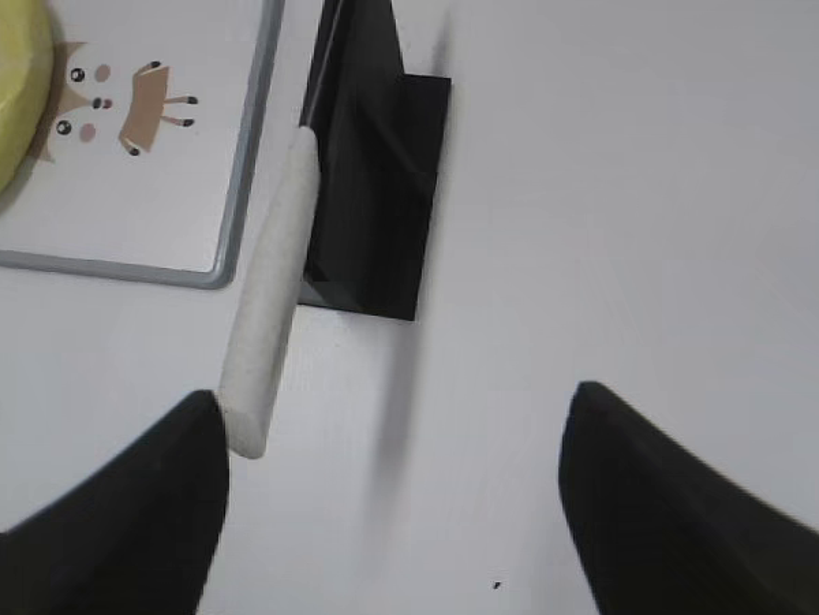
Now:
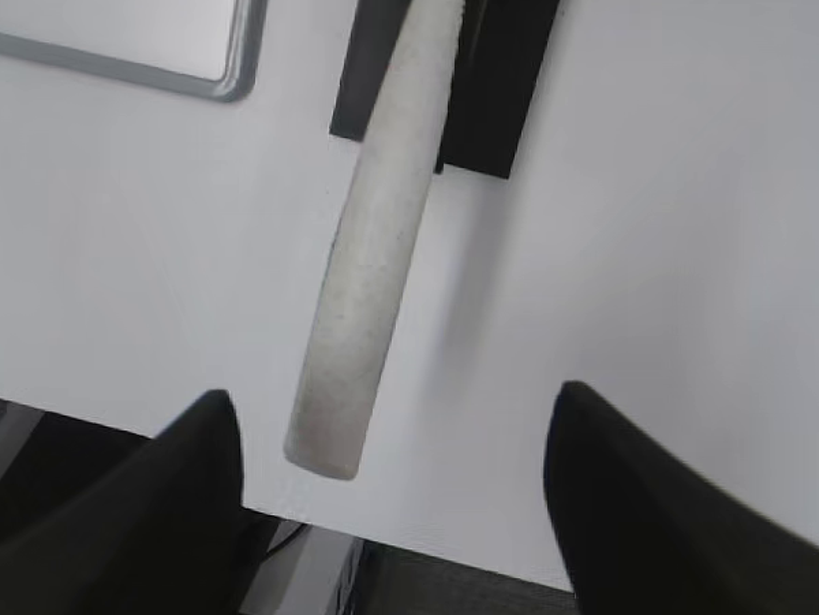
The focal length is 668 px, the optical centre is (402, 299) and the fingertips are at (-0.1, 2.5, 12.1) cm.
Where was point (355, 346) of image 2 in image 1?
[256, 323]
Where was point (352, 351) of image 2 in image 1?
[254, 326]
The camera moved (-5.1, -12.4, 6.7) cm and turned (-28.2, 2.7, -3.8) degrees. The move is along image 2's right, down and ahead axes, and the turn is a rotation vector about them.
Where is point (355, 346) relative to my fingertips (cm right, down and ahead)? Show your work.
Match in image 1: (256, 323)
Lens distortion: small
With the camera's turn undone = (256, 323) rotated by (28.2, -2.7, 3.8) degrees = (213, -44)
Parallax in y = -44 − 346 = -390 px
Pixels from centre = -44 − 299 = -343 px
Depth = (focal length × move down − pixels from centre × move ahead) / parallax = (668 × (-12.4) − (-343) × 6.7) / (-390) = (-8283.2 − (-2298.1)) / (-390) = -5985.1 / (-390) = 15.3 cm
Right of the camera = (x − centre x) × depth / focal length = (355 − 402) × 15.3 / 668 = -1.1 cm
Down from the camera = (y − centre y) × depth / focal length = (346 − 299) × 15.3 / 668 = 1.1 cm
Offset = (right, down, depth) − fingertips = (-1.1, 1.1, 15.3) − (-0.1, 2.5, 12.1) = (-1.0, -1.4, 3.2) cm
Between the fingers? no
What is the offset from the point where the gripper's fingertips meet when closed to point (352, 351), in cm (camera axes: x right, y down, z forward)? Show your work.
Match in image 1: (254, 326)
Lens distortion: small
With the camera's turn undone = (254, 326) rotated by (28.2, -2.7, 3.8) degrees = (211, -40)
Parallax in y = -40 − 351 = -391 px
Pixels from centre = -40 − 299 = -339 px
Depth = (focal length × move down − pixels from centre × move ahead) / parallax = (668 × (-12.4) − (-339) × 6.7) / (-391) = (-8283.2 − (-2271.3)) / (-391) = -6011.9 / (-391) = 15.4 cm
Right of the camera = (x − centre x) × depth / focal length = (352 − 402) × 15.4 / 668 = -1.2 cm
Down from the camera = (y − centre y) × depth / focal length = (351 − 299) × 15.4 / 668 = 1.2 cm
Offset = (right, down, depth) − fingertips = (-1.2, 1.2, 15.4) − (-0.1, 2.5, 12.1) = (-1.1, -1.3, 3.3) cm
Between the fingers? no
